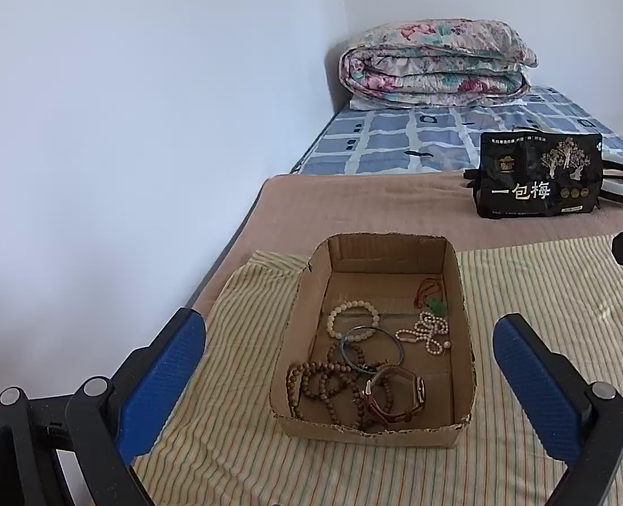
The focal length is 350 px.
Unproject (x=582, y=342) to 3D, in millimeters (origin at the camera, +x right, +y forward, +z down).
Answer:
(305, 306, 115)

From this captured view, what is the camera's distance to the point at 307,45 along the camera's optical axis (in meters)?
0.95

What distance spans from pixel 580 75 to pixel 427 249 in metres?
1.68

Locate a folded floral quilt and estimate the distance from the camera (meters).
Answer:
(436,64), 1.060 meters

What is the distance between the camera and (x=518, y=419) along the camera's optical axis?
270 millimetres

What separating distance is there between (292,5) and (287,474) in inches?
41.07

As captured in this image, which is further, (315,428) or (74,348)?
(74,348)

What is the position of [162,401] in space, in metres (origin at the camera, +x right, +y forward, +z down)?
(-0.043, 0.087, 0.043)

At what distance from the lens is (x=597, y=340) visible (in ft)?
0.98

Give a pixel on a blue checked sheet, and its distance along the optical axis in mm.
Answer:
[402, 135], 949 mm

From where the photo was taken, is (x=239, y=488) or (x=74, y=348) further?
(x=74, y=348)

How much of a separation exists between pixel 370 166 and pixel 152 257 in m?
0.55

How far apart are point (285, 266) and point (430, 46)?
97.0cm

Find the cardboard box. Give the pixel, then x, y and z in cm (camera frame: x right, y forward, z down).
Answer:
[299,357], at (-1.4, 36.1, 11.0)

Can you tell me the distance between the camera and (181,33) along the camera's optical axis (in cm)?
43.1

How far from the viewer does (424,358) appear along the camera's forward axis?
1.166 ft

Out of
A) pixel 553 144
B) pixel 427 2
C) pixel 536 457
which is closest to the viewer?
pixel 536 457

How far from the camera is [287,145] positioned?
2.824 ft

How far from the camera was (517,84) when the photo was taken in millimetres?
1016

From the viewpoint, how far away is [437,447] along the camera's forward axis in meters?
0.28
